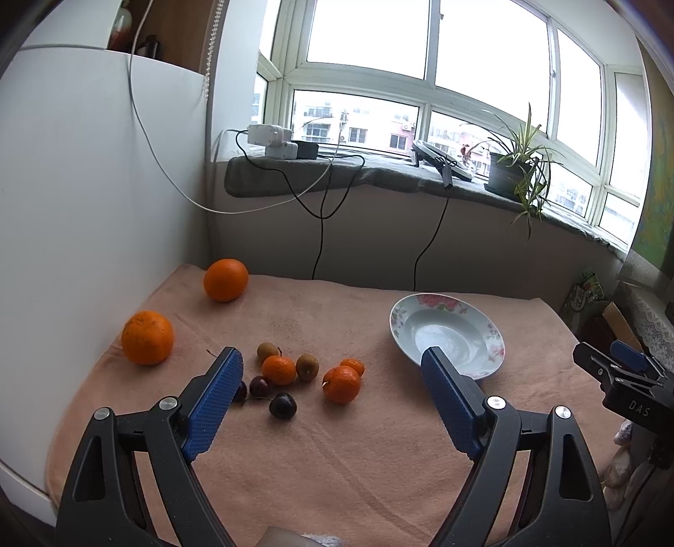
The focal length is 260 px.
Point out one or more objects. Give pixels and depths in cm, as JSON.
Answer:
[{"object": "pink cloth", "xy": [337, 463], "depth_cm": 18.8}]

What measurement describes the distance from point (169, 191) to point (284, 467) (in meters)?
0.443

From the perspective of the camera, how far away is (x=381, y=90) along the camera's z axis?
995 millimetres

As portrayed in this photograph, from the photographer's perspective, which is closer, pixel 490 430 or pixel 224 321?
pixel 490 430

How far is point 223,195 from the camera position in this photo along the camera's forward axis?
520mm

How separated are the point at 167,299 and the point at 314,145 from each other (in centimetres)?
45.0

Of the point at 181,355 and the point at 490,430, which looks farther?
the point at 181,355

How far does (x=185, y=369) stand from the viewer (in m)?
0.253

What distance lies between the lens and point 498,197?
0.528 metres

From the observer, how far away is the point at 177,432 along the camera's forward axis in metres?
0.059

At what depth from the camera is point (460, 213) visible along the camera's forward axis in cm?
53.8

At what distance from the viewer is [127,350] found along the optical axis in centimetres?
21.9

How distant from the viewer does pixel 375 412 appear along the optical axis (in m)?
0.244

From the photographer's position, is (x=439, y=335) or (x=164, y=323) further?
(x=439, y=335)

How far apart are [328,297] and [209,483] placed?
0.320 metres

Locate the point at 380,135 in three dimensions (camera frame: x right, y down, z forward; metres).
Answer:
(0.220, -0.698, 1.170)

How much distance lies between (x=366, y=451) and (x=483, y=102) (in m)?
1.589

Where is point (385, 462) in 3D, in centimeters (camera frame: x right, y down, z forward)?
(4.6, 17.5, 19.0)
